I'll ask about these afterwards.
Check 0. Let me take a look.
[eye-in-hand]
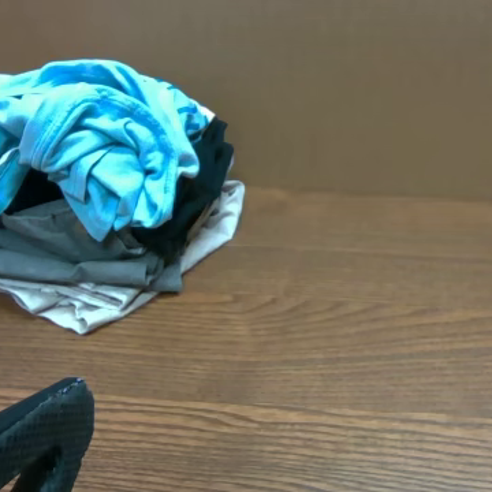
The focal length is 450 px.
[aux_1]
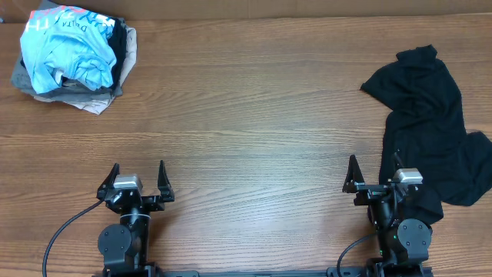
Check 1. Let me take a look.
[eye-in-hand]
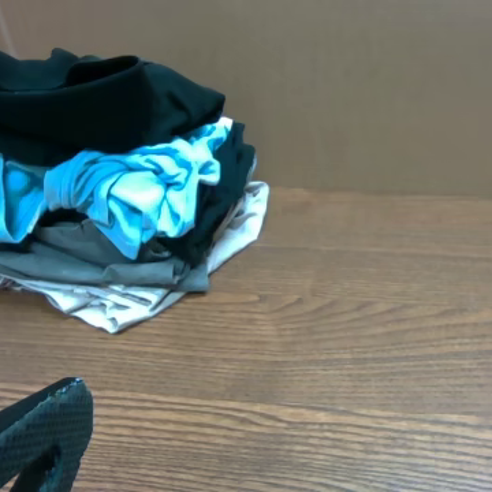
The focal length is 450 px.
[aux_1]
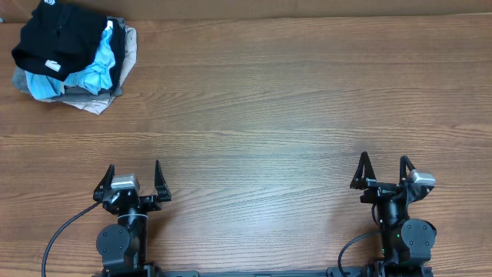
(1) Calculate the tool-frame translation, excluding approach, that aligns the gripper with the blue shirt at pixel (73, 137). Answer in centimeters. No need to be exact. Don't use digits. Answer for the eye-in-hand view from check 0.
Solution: left seventeen centimetres, up zero centimetres
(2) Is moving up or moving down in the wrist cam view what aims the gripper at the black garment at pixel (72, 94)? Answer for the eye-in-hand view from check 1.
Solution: up
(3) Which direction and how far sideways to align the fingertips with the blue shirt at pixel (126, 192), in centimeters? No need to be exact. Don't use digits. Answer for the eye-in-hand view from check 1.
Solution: left fourteen centimetres
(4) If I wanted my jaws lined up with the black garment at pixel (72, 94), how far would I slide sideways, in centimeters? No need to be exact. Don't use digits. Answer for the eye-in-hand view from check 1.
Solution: left sixteen centimetres
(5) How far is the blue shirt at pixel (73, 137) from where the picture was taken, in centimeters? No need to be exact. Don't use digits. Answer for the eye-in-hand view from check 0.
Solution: thirty-two centimetres
